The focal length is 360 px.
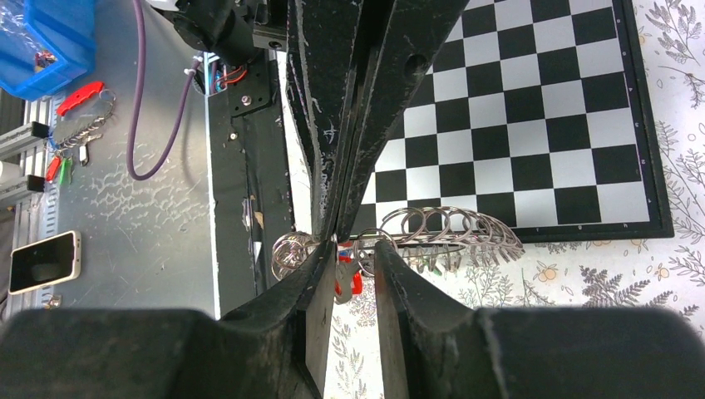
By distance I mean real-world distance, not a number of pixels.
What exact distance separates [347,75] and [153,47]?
649 millimetres

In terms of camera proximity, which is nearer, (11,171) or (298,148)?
(298,148)

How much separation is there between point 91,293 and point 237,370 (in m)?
0.668

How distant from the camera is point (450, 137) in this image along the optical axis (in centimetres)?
38.4

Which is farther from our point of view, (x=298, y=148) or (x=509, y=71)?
(x=298, y=148)

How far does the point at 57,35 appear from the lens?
23.58 inches

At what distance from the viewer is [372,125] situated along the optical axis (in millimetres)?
125

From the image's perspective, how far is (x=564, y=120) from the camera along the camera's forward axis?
347mm

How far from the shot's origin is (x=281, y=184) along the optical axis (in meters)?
0.472

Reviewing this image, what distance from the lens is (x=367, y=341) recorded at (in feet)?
1.305

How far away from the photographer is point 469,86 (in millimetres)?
386

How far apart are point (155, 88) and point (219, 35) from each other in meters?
0.219

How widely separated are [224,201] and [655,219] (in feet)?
1.579

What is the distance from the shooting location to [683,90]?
33.5 cm

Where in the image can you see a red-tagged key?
(355, 283)

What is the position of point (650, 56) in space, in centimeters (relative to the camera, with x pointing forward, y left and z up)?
(34.9, -29.0, 14.5)

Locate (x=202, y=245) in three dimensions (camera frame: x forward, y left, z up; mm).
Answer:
(499, 214, -58)

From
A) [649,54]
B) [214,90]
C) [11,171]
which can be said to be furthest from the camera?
[11,171]
